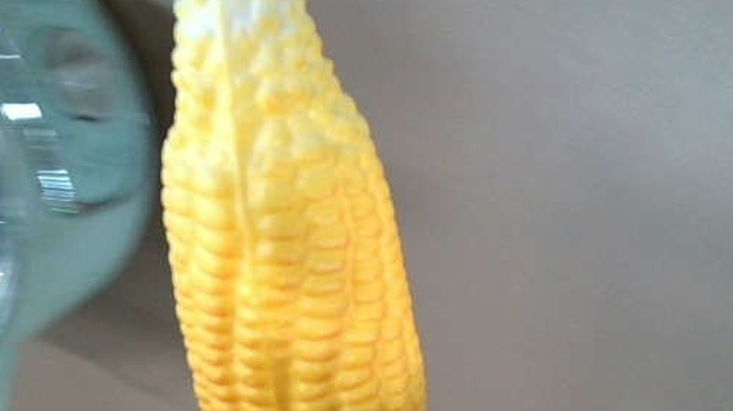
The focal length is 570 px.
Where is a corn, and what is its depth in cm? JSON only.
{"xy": [287, 259], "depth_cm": 9.2}
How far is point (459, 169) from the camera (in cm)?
32.9
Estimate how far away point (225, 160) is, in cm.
8.8
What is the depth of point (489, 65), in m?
0.305
